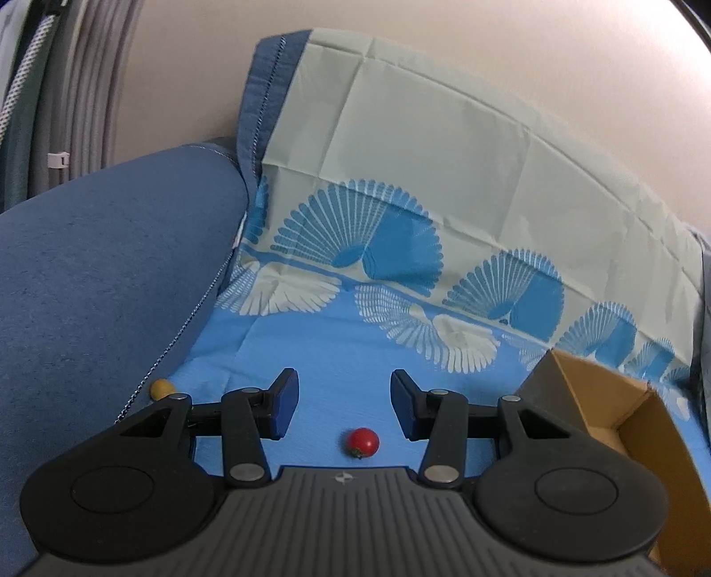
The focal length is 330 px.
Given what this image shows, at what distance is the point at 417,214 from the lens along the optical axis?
0.509 metres

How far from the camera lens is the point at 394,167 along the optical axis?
0.481 metres

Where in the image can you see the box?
(622, 412)

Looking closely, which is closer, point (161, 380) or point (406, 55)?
point (161, 380)

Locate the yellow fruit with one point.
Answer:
(162, 389)

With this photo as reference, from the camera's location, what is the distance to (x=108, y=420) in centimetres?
19.2

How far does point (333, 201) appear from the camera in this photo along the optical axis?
490 millimetres

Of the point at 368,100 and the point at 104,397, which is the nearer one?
the point at 104,397

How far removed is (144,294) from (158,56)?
69.7 cm

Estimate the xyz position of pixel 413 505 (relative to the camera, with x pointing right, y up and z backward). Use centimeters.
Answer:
(1.2, -3.8, -5.1)

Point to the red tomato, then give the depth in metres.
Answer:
(362, 441), 0.297 metres

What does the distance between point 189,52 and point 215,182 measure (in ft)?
1.522

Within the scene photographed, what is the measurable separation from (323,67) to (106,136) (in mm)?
582

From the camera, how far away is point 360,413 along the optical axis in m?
0.351

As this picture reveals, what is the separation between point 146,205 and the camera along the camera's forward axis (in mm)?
265

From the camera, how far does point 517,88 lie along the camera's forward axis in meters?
0.542

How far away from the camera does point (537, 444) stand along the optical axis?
0.210 ft

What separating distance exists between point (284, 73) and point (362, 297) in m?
0.393

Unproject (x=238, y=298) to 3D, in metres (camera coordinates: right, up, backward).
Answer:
(-0.156, -0.002, -0.464)

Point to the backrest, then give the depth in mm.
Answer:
(444, 177), 489 mm

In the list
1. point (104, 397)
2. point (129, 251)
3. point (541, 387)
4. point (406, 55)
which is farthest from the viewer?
point (406, 55)
